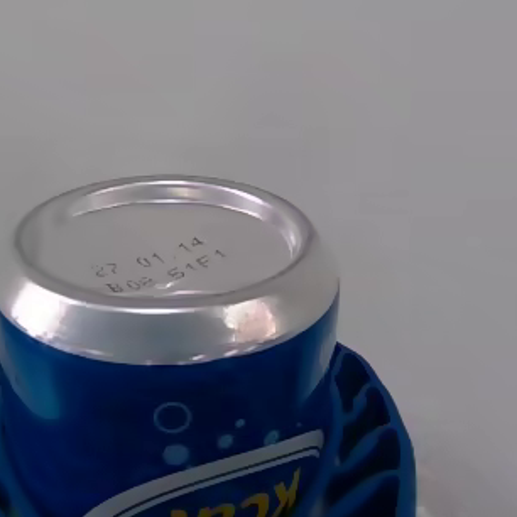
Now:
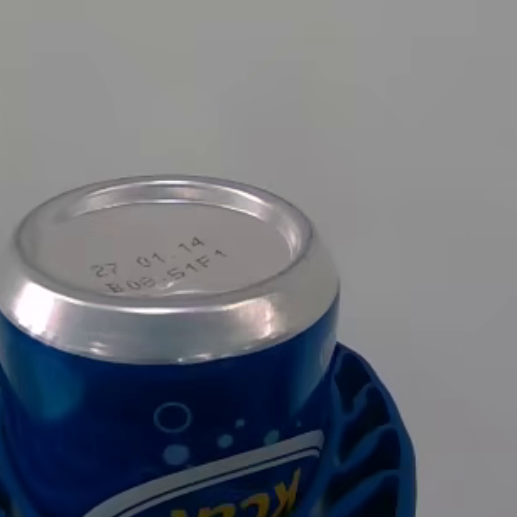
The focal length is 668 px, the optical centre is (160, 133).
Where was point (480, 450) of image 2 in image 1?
[513, 336]
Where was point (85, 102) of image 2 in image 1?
[245, 105]
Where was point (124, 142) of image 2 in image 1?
[272, 132]
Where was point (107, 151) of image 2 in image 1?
[259, 138]
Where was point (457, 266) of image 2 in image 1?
[501, 212]
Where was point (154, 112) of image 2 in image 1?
[294, 112]
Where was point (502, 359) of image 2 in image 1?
out of view
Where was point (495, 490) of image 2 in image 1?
out of view
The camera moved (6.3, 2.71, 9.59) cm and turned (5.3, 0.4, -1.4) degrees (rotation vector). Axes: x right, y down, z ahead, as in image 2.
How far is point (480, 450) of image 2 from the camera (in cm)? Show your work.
Match in image 1: (513, 336)
Lens distortion: too large to triangulate
Depth ≈ 23.2 cm
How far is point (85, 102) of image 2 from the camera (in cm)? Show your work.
Match in image 1: (245, 105)
Lens distortion: small
With the camera's turn undone = (245, 105) rotated by (-5.3, -0.4, 1.4) degrees = (240, 169)
Shift in x = 240 - 85 = 155 px
Pixels from centre = 240 - 160 = 80 px
Depth = (focal length × move right - pixels from centre × move ahead) / shift = (668 × 6.3 - 80 × 9.59) / 155 = (4208.4 - 767.2) / 155 = 3441.2 / 155 = 22.2 cm
